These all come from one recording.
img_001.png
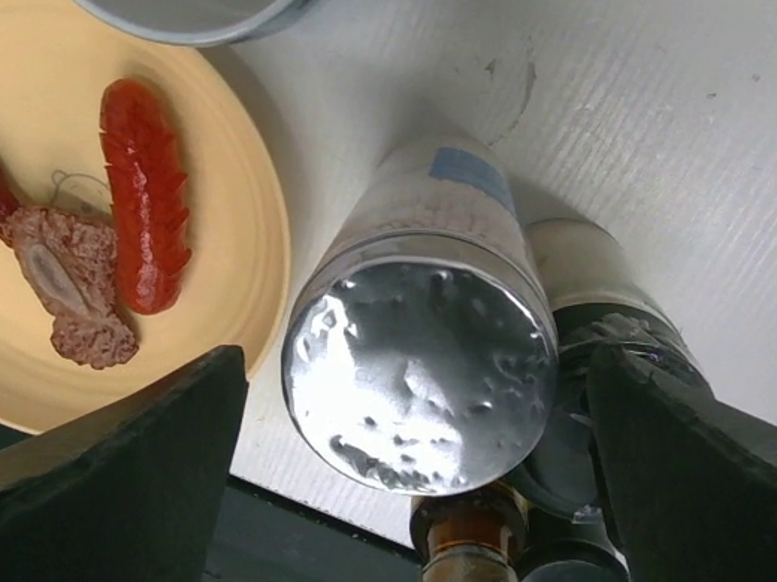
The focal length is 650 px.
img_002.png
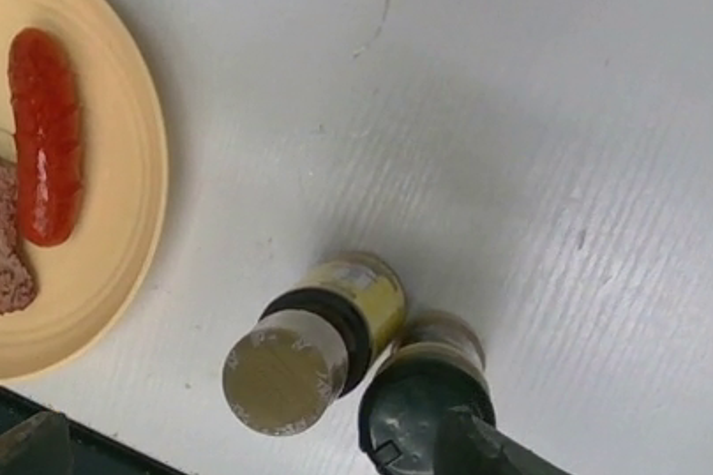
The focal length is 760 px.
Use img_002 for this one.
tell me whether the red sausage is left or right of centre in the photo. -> left
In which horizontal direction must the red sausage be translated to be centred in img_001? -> right
